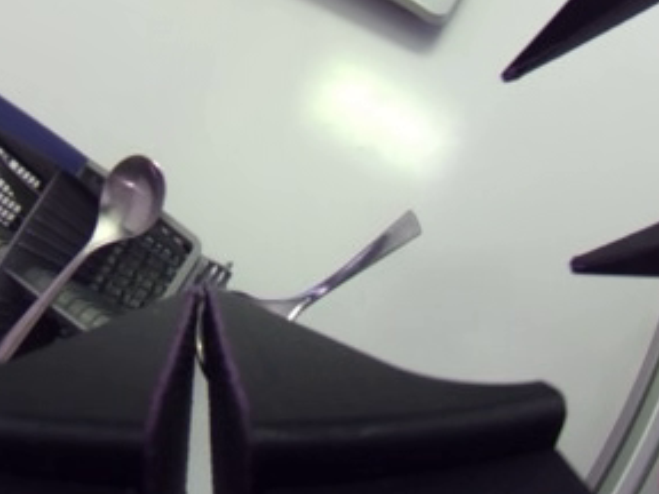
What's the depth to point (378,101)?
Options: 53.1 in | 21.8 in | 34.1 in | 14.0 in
14.0 in
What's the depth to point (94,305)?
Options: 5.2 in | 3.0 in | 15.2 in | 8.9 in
8.9 in
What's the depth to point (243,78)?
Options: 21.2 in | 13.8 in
13.8 in
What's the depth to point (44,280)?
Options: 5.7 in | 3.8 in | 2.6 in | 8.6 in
8.6 in
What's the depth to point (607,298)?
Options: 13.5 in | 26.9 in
13.5 in
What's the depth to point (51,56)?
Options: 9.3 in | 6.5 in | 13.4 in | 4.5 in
13.4 in
